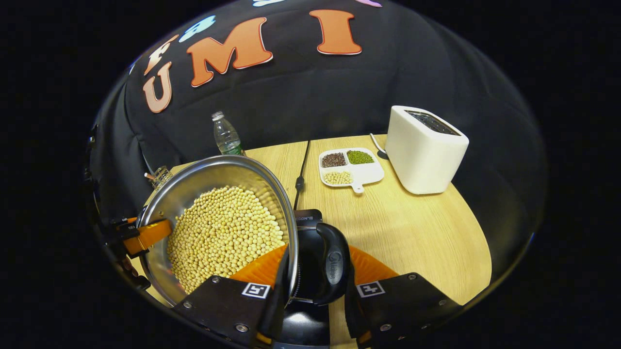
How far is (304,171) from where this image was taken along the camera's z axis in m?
0.399

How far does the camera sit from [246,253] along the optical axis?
15.6cm

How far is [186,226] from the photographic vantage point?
0.178 m

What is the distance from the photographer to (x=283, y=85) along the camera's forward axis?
0.435m

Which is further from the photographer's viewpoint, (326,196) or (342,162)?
(342,162)

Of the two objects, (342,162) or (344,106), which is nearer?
(342,162)

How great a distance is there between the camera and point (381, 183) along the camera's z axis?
1.031 feet

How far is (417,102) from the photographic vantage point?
0.439 metres

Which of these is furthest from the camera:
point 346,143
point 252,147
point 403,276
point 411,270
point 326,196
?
point 252,147

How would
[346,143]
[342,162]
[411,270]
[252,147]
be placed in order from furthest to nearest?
[252,147]
[346,143]
[342,162]
[411,270]

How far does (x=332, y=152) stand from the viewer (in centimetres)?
42.3

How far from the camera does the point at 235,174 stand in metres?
0.203

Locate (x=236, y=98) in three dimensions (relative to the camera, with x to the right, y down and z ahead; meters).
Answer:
(-0.281, -0.335, 0.455)

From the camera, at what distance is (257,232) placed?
176 mm

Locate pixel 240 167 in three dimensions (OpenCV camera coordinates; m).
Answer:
(-0.094, -0.015, 0.190)

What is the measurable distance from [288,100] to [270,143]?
0.218 m

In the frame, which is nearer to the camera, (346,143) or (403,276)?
(403,276)

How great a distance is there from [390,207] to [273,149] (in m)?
0.435

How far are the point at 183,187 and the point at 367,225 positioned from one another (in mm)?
320

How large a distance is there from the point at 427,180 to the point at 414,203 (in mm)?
59

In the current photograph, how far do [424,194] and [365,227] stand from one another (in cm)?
16.0

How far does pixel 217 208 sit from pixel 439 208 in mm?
405

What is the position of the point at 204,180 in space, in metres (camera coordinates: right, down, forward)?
(-0.172, 0.005, 0.205)
